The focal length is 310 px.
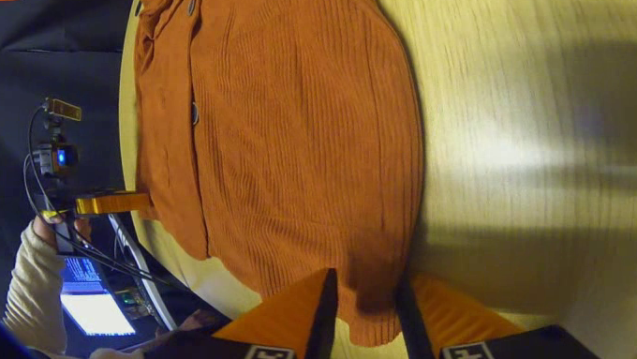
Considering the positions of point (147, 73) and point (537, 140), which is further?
point (147, 73)

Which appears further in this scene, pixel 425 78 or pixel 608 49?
pixel 425 78

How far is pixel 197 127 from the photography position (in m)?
0.254

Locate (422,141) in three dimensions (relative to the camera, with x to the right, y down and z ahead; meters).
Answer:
(0.044, -0.018, 0.122)

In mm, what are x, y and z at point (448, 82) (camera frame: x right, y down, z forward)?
(55, -46, 114)

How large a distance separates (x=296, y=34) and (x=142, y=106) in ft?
1.175

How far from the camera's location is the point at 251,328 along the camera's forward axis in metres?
0.094

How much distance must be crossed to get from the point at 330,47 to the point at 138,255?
91.4 centimetres

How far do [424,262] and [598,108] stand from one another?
0.110 m

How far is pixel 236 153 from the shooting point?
21.2 cm

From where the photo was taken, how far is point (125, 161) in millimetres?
615

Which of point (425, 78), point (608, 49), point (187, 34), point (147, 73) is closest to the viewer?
point (608, 49)

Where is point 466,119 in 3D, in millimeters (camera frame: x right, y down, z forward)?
(61, -27, 111)

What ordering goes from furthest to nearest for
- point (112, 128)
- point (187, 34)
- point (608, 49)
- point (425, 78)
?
1. point (112, 128)
2. point (187, 34)
3. point (425, 78)
4. point (608, 49)

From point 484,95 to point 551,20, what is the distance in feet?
0.157

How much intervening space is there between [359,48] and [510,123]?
0.079 metres

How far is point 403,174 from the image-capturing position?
128 mm

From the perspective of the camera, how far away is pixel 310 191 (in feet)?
0.542

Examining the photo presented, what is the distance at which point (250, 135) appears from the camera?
7.74 inches

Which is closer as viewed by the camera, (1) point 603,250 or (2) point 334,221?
(1) point 603,250

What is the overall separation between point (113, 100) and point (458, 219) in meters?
1.226

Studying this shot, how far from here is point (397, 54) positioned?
0.381 feet

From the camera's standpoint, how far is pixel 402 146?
0.125 meters
